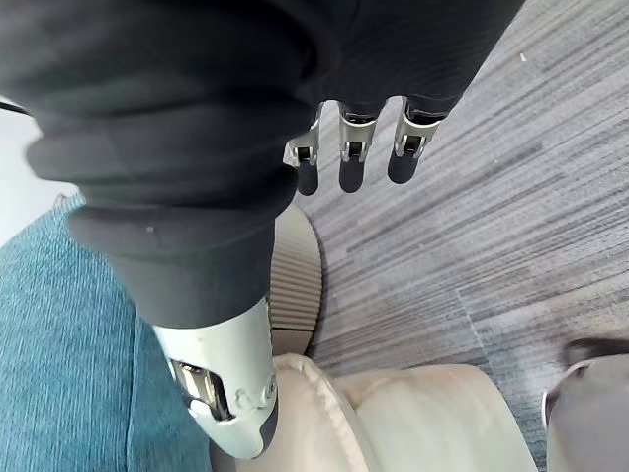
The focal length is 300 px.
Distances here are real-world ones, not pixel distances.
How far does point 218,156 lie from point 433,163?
71.0cm

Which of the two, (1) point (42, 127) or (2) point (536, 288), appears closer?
(1) point (42, 127)

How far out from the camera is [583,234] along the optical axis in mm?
495

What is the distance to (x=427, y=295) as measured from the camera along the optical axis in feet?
2.008

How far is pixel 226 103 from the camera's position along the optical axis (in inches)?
1.74

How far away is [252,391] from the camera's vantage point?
74mm

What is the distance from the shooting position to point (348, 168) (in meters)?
0.187

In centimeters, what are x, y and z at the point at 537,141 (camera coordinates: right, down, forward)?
(41.1, -17.5, 56.8)

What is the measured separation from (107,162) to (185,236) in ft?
0.052

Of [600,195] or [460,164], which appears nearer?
[600,195]

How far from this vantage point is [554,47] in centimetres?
59.4

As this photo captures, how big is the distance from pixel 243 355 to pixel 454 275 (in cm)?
59.9

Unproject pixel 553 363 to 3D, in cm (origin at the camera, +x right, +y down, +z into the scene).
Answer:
(37.9, 20.3, 47.4)

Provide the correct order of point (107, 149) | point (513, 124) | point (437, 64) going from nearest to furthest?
point (107, 149) → point (437, 64) → point (513, 124)

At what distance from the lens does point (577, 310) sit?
47.6 centimetres

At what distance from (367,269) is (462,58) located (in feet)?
2.182

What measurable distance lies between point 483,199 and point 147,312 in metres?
0.653

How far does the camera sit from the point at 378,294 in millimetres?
680

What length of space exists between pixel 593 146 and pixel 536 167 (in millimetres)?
84

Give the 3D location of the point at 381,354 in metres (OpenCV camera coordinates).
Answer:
(0.143, 0.256, 0.637)

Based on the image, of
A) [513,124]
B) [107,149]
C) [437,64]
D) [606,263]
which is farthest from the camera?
[513,124]

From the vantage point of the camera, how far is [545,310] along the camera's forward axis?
1.640 feet
